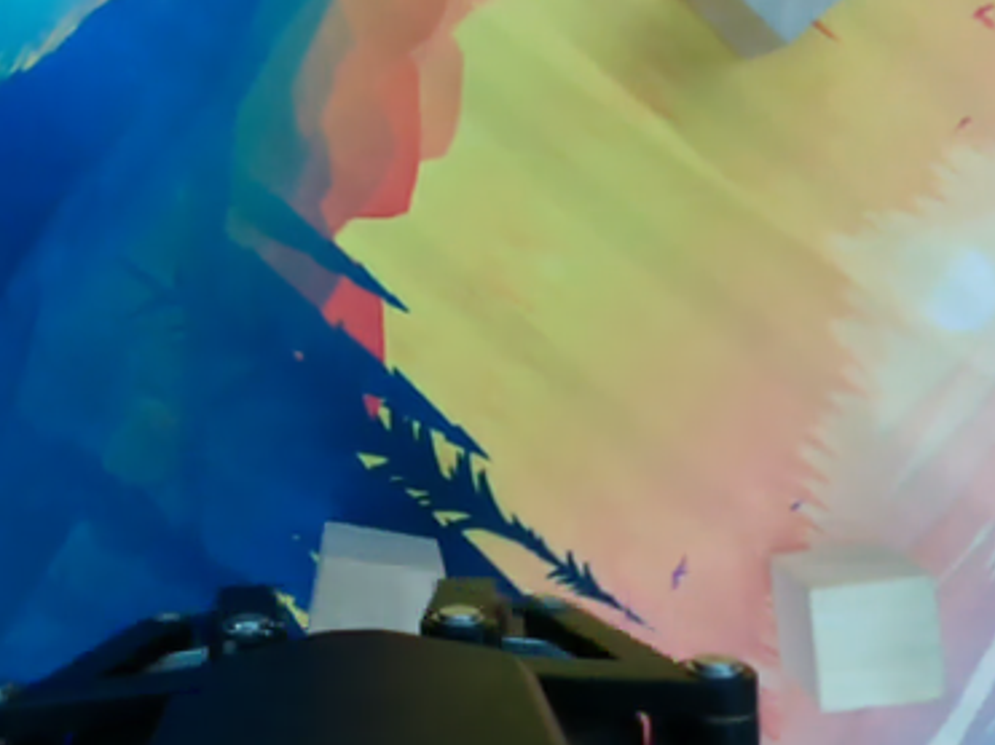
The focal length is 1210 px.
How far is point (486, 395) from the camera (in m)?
0.314
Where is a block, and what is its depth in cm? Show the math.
Pixel: (854, 596)
Opposite edges: (777, 636), (937, 617)
Apparent size = sqrt((937 - 777)**2 + (636 - 617)**2) = 161 px
Physical size ~ 3.8 cm
Depth = focal length * physical size / apparent size = 1210 * 3.8 / 161 = 28.6 cm
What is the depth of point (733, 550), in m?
0.317
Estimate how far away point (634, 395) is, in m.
0.314
